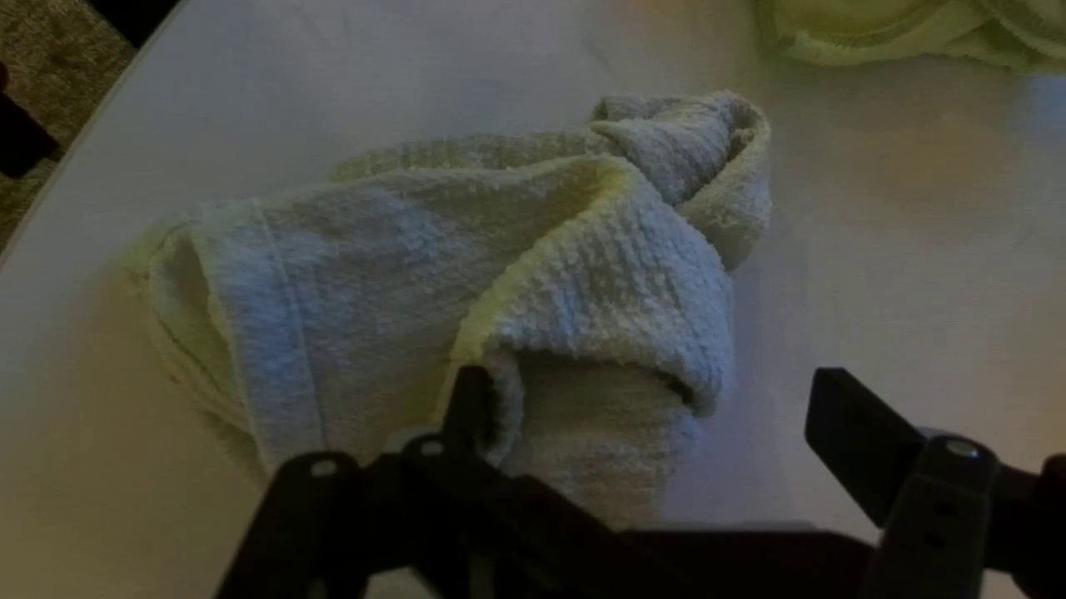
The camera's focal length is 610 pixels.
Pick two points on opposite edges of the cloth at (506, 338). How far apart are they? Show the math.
True size: about 15.2 cm
Opposite edges: (207, 410), (730, 286)
Apparent size = sqrt((730 - 207)^2 + (410 - 286)^2) = 537 px
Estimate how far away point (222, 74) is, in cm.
20.0
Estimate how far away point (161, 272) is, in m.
0.174
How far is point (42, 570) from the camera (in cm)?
18.5
